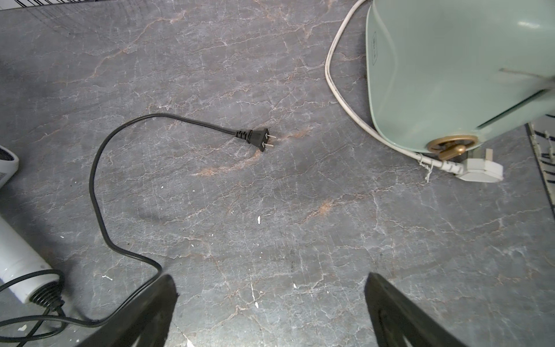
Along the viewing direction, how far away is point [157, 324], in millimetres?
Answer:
About 81 millimetres
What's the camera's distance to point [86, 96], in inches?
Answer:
About 12.8 inches
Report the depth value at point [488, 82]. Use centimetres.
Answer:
About 13.1 centimetres
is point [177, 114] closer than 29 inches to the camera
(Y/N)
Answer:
Y
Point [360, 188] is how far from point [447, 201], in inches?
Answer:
About 4.0 inches
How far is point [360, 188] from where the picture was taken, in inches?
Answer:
About 9.7 inches
